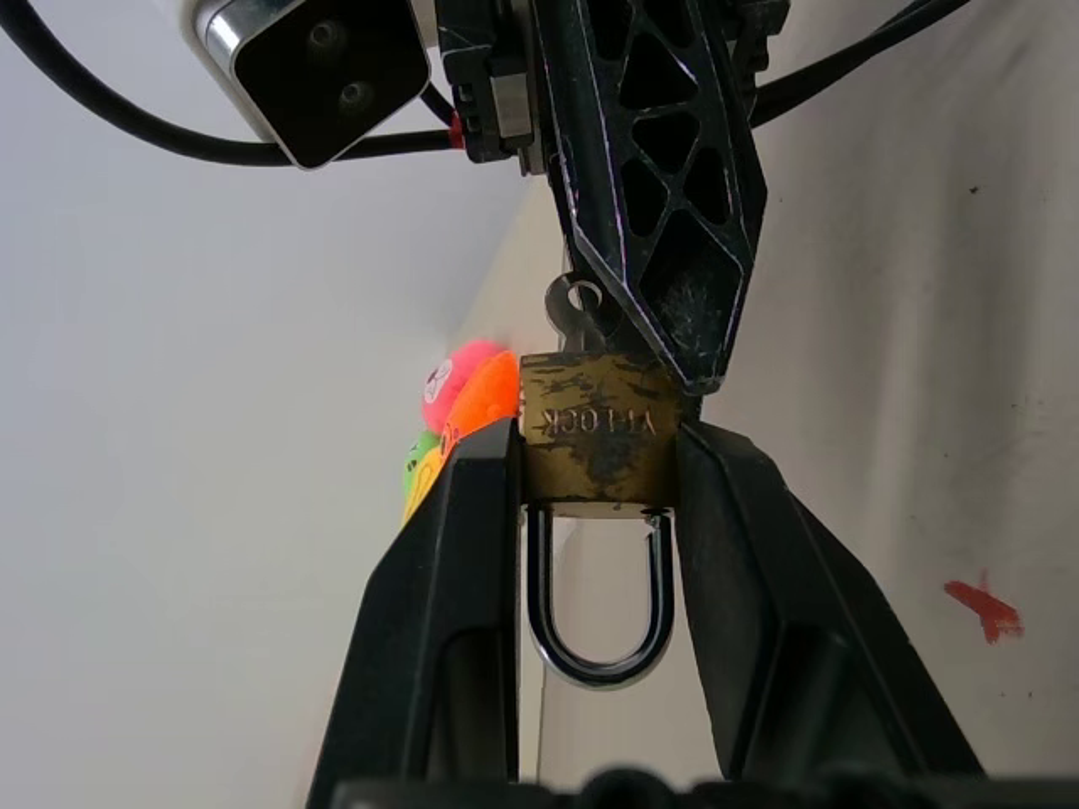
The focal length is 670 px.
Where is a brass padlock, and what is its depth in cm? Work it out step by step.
Location: (601, 417)
Endpoints: (523, 435), (675, 435)
Size in the image = 675 - 523 = 152 px
Physical size ≈ 2.2 cm
Distance from the camera = focal length * physical size / size in the image = 670 * 2.2 / 152 = 9.7 cm
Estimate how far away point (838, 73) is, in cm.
17.7
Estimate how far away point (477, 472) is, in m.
0.09
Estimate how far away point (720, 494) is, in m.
0.08
